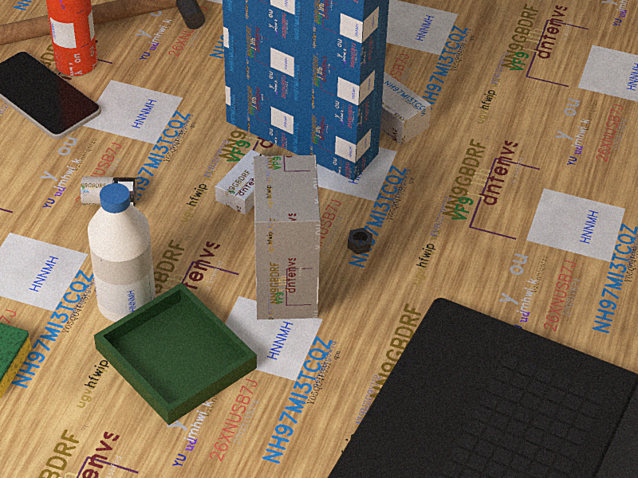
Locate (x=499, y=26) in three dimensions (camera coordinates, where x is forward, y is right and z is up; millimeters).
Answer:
(1951, 236, 278)

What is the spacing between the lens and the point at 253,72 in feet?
5.67

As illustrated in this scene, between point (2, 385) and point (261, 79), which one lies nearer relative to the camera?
point (2, 385)

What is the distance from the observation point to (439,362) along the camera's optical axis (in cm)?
155.9

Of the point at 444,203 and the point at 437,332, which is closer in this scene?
the point at 437,332

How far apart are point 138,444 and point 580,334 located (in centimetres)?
48.5

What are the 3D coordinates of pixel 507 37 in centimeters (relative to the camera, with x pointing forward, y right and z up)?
(193.7, 24.5, 26.2)

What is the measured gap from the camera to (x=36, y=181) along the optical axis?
174.2cm

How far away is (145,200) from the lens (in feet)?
5.66

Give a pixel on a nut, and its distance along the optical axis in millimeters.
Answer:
(360,236), 1686 millimeters

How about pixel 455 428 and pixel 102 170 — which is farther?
pixel 102 170

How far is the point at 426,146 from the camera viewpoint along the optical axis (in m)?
1.80

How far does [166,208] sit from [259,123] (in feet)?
0.53

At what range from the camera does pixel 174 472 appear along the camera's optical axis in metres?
1.47

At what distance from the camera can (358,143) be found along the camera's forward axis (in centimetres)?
171.4

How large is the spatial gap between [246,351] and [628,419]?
1.291ft

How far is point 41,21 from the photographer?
6.233 ft

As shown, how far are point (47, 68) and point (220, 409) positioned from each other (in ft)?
1.85

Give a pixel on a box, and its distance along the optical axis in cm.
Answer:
(286, 237), 151.2 cm
